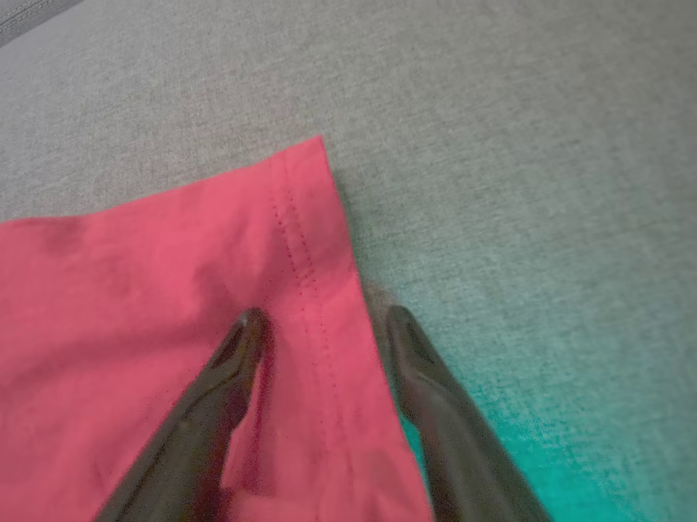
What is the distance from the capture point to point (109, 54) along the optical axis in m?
0.171

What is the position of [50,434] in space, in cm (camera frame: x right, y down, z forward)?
(-8.7, 5.1, 9.2)

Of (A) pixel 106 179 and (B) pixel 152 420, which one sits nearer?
(B) pixel 152 420

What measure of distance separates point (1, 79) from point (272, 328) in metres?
0.237

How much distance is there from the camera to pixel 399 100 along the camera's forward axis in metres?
0.125

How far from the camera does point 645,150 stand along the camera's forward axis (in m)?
0.105

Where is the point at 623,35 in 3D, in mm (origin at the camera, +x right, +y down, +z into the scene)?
(88, -72, 123)

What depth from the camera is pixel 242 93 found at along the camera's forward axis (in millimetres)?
139

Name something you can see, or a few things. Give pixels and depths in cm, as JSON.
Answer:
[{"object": "red cloth", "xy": [72, 327], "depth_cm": 9.9}]

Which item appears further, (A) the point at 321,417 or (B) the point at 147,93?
(B) the point at 147,93

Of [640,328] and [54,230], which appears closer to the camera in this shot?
[640,328]

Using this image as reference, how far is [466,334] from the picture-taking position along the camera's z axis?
0.306ft

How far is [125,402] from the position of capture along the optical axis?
0.093 m

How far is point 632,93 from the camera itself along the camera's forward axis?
113 millimetres

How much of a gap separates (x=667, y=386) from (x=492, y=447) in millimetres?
52

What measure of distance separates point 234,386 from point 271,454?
0.022 metres

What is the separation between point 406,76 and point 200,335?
0.109 metres

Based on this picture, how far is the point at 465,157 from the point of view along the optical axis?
113 millimetres
